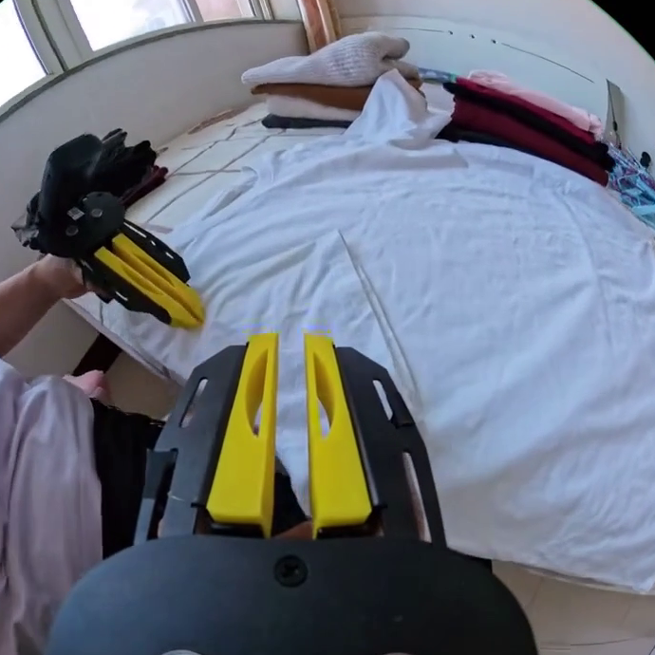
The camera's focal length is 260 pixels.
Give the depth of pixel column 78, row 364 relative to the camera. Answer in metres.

About 0.929 metres.

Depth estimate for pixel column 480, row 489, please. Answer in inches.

Close to 6.3 inches.

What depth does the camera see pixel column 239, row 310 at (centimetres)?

I'd estimate 24.8 centimetres.

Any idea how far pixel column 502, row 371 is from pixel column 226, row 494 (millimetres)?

Looks like 213 millimetres.

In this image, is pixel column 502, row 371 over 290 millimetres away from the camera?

No.

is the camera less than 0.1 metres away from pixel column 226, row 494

Yes.

